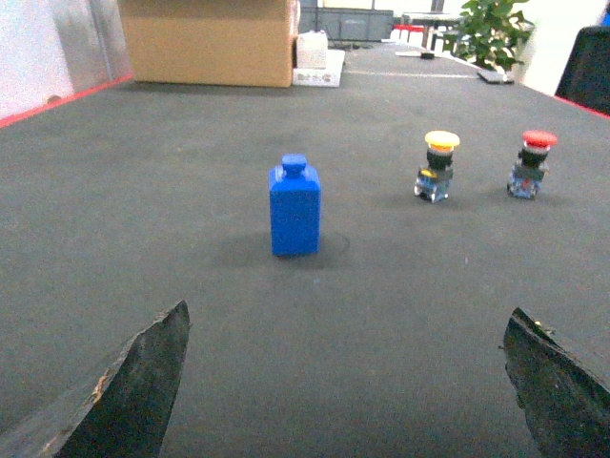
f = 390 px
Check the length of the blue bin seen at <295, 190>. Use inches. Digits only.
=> 3.8
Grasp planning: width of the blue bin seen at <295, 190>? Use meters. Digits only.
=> 0.046
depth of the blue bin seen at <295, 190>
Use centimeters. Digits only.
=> 34.3
